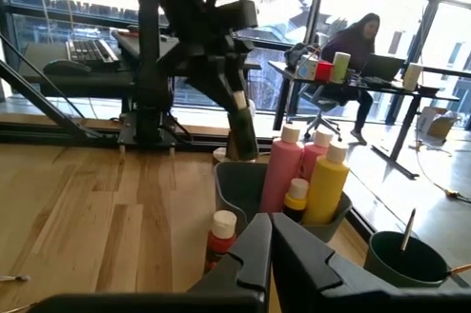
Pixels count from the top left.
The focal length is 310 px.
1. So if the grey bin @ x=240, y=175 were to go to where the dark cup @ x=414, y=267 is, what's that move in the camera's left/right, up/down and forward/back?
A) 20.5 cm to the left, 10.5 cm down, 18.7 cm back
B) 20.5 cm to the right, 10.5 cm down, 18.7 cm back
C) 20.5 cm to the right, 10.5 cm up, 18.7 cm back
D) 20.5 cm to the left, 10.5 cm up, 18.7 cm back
B) 20.5 cm to the right, 10.5 cm down, 18.7 cm back
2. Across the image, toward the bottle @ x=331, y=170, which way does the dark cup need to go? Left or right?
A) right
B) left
B) left
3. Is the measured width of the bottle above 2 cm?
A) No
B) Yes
B) Yes
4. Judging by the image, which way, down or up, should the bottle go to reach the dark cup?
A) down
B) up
A) down
